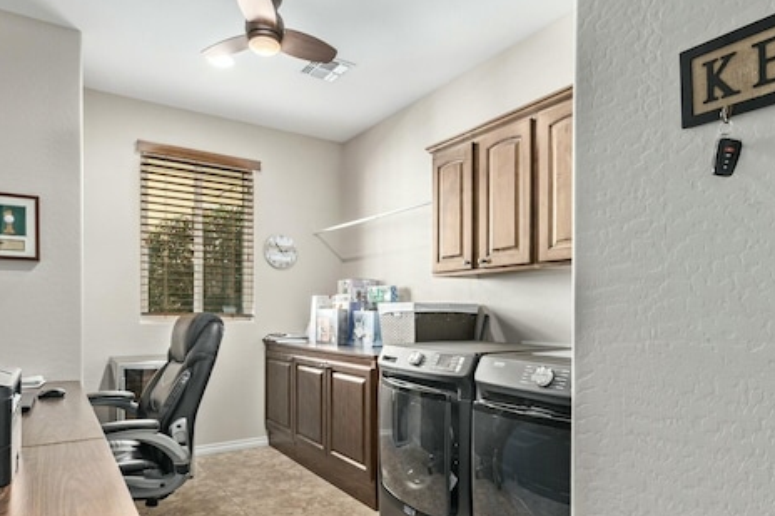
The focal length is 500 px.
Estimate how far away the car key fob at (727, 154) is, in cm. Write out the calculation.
Endpoints: (730, 137), (723, 177)
Physical size ≈ 7.3 cm
Apparent size = √((730 − 723)² + (177 − 137)²) = 41 px
Depth = focal length × physical size ÷ apparent size = 500 × 7.3 ÷ 41 = 89.0 cm
